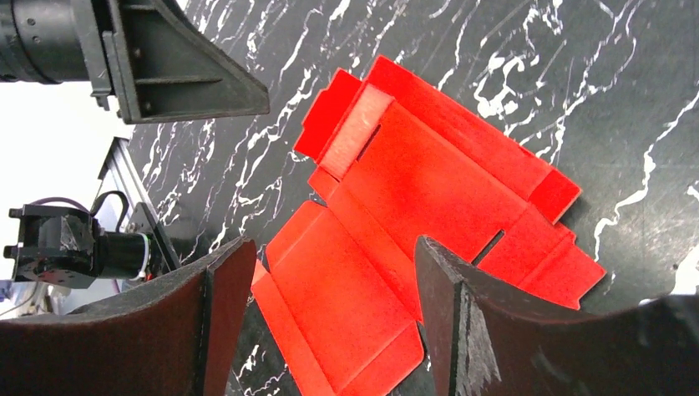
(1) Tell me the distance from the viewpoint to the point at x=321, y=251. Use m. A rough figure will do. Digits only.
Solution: 0.29
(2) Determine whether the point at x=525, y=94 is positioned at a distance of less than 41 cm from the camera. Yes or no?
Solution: yes
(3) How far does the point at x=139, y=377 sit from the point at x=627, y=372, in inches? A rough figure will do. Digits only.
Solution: 3
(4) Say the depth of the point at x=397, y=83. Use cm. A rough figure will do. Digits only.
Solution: 26
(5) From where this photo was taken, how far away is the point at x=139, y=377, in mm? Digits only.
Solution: 67
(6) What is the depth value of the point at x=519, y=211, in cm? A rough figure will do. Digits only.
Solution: 20
